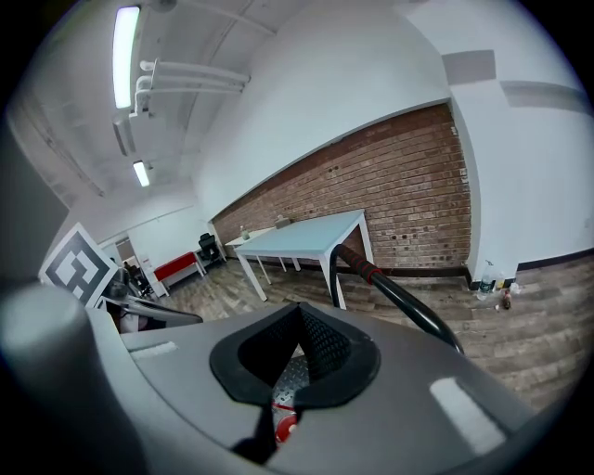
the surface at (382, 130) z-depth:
85.5 cm
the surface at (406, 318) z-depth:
78.9 cm
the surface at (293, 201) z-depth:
171.2 cm
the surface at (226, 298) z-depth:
193.6 cm
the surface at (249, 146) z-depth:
164.9 cm
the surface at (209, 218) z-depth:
376.6 cm
